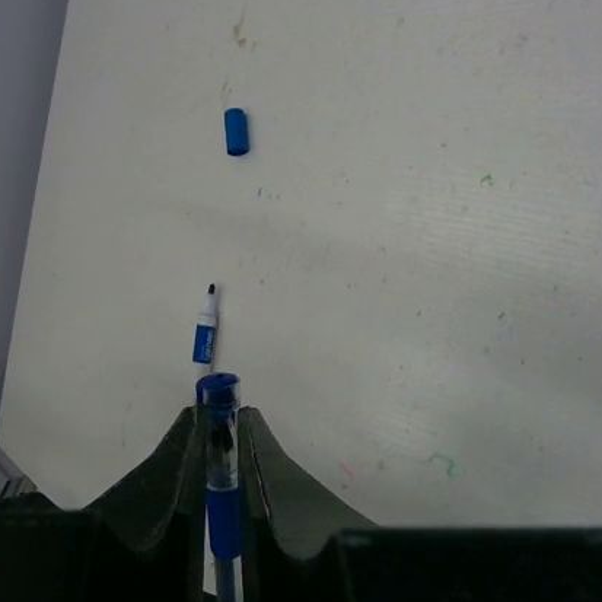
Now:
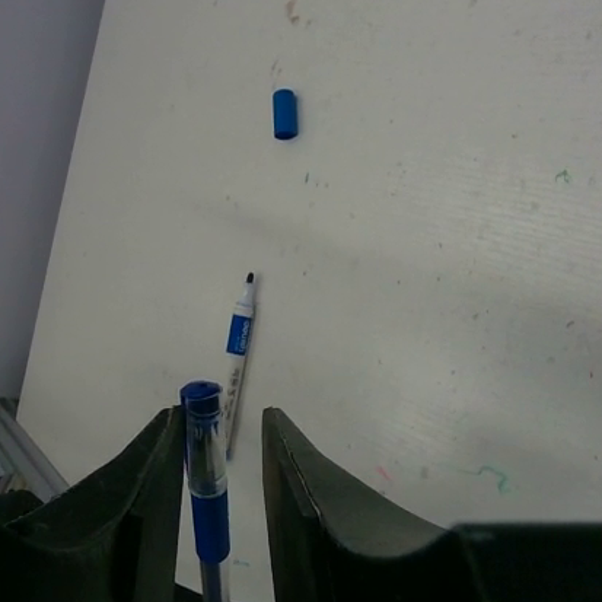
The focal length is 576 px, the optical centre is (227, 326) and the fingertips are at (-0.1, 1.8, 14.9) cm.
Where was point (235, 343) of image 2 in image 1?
[200, 352]
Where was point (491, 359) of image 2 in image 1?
[435, 353]
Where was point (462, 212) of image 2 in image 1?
[402, 217]
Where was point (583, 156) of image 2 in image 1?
[504, 161]
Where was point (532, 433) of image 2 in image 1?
[474, 420]
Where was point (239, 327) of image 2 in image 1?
[204, 336]
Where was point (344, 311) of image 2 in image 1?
[300, 315]
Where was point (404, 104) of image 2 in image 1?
[344, 118]
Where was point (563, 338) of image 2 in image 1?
[496, 330]
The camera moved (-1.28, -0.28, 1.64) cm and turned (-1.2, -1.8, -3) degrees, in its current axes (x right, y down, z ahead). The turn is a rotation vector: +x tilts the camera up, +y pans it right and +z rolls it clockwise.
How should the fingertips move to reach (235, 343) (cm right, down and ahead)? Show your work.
Same point in image 1: (200, 352)
Lens distortion: small
Corrected for the turn = (200, 352) rotated by (1.2, 1.8, 3) degrees = (217, 339)
Parallax in x = 217 - 235 = -18 px
Pixels from centre = 217 - 227 = -10 px
Depth = (focal length · move right - pixels from centre · move ahead) / parallax = (576 · (-1.28) - (-10) · 1.64) / (-18) = (-737.28 - (-16.4)) / (-18) = -720.88 / (-18) = 40.0 cm
Right of the camera = (x - centre x) · depth / focal length = (235 - 227) · 40.0 / 576 = 0.6 cm
Down from the camera = (y - centre y) · depth / focal length = (343 - 326) · 40.0 / 576 = 1.2 cm
Offset = (right, down, depth) - fingertips = (0.6, 1.2, 40.0) - (-0.1, 1.8, 14.9) = (0.7, -0.6, 25.1) cm
Between the fingers? no
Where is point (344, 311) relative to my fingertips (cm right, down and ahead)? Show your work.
Same point in image 1: (300, 315)
Lens distortion: small
Corrected for the turn = (300, 315) rotated by (1.2, 1.8, 3) degrees = (319, 307)
Parallax in x = 319 - 344 = -25 px
Pixels from centre = 319 - 227 = 92 px
Depth = (focal length · move right - pixels from centre · move ahead) / parallax = (576 · (-1.28) - 92 · 1.64) / (-25) = (-737.28 - 150.88) / (-25) = -888.16 / (-25) = 35.5 cm
Right of the camera = (x - centre x) · depth / focal length = (344 - 227) · 35.5 / 576 = 7.2 cm
Down from the camera = (y - centre y) · depth / focal length = (311 - 326) · 35.5 / 576 = -0.9 cm
Offset = (right, down, depth) - fingertips = (7.2, -0.9, 35.5) - (-0.1, 1.8, 14.9) = (7.3, -2.7, 20.6) cm
Between the fingers? no
